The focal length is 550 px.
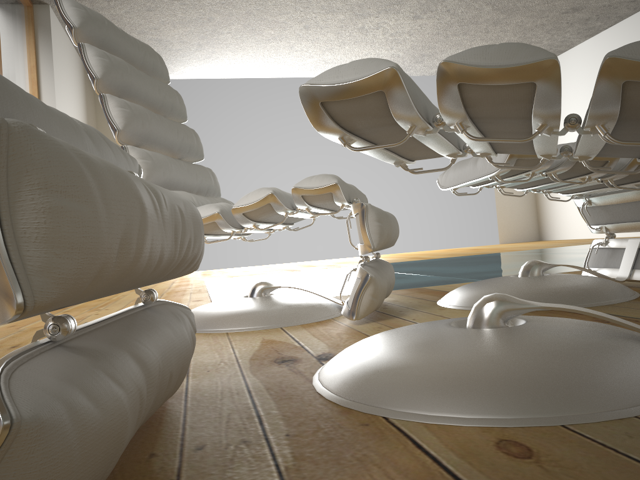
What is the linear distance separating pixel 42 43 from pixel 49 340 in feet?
16.6

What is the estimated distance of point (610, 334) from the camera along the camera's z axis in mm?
756

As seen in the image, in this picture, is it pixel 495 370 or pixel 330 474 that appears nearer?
pixel 330 474

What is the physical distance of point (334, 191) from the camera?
138 centimetres

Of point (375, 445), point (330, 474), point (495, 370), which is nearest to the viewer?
point (330, 474)

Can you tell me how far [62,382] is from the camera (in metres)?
0.39

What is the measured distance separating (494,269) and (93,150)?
256cm

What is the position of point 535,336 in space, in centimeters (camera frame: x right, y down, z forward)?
(29, 15, 74)

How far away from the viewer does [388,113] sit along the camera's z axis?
68 cm

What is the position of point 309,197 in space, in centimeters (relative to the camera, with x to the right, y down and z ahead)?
(-3, -7, 141)

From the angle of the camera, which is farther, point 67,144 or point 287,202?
point 287,202

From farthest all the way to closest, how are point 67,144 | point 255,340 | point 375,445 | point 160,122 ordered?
point 160,122
point 255,340
point 375,445
point 67,144

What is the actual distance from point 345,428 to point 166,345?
0.75 ft

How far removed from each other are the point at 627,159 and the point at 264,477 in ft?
4.23

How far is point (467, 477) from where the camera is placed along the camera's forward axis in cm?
47

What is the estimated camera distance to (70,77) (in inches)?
214

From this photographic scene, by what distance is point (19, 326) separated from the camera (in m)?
2.01

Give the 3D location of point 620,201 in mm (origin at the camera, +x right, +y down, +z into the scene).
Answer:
(902, -65, 1663)

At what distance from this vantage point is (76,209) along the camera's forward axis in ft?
1.16

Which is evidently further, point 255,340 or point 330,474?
point 255,340

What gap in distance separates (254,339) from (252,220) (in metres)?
0.35

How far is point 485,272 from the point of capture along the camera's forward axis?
2.78 meters

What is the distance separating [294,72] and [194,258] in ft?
22.0
